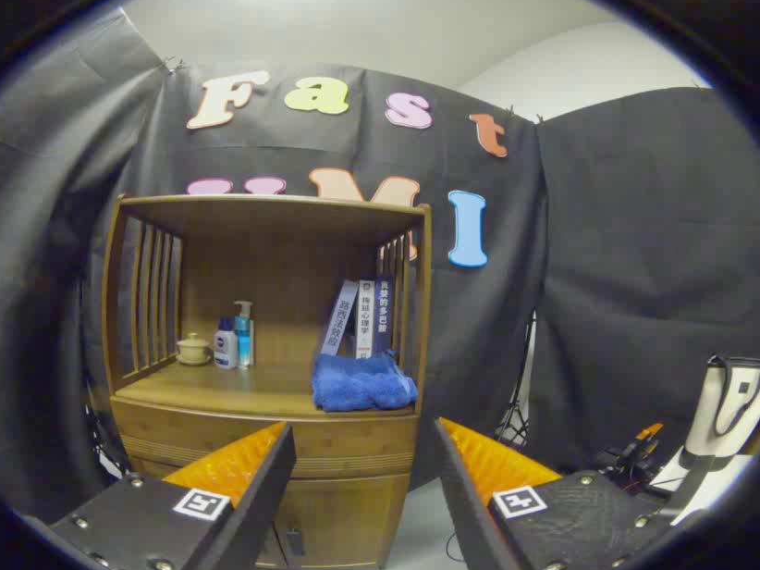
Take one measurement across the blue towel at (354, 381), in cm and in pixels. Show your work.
Physical span ≈ 16.4 cm
Endpoints: (311, 383), (411, 380)
Span in the image = √((411 − 311)² + (383 − 380)²) = 100 px
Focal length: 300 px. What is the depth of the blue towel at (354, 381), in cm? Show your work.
Distance = focal length × physical span / span in the image = 300 × 16.4 / 100 = 49.2 cm
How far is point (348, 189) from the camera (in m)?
0.850
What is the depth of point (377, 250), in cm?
82.4
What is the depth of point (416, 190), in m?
0.916
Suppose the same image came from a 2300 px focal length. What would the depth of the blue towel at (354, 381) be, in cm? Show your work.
Distance = focal length × physical span / span in the image = 2300 × 16.4 / 100 = 377.2 cm
